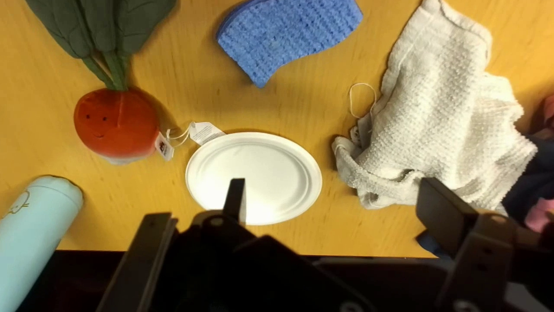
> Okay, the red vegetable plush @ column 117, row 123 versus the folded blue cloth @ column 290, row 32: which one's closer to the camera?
folded blue cloth
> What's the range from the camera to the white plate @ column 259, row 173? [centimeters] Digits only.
39.3
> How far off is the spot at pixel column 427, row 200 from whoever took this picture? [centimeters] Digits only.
14.4
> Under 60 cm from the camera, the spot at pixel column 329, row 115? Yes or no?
yes
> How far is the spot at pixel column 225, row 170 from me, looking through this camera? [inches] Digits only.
15.5
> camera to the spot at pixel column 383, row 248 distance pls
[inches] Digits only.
19.8
